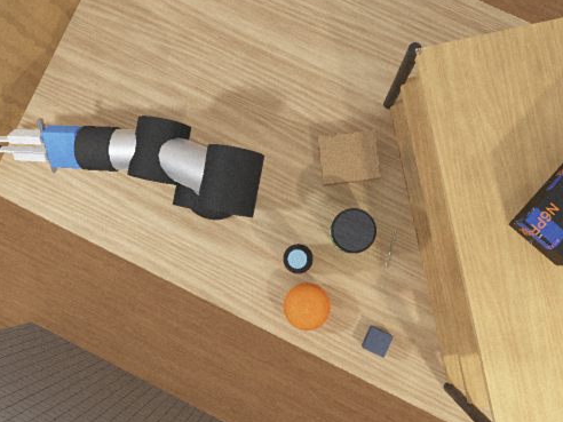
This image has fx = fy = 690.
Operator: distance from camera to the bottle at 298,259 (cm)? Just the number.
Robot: 109.0
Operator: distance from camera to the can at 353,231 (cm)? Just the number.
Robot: 111.4
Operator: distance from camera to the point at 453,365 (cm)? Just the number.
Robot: 118.3
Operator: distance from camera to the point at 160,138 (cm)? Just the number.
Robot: 103.6
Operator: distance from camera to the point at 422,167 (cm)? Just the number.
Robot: 105.0
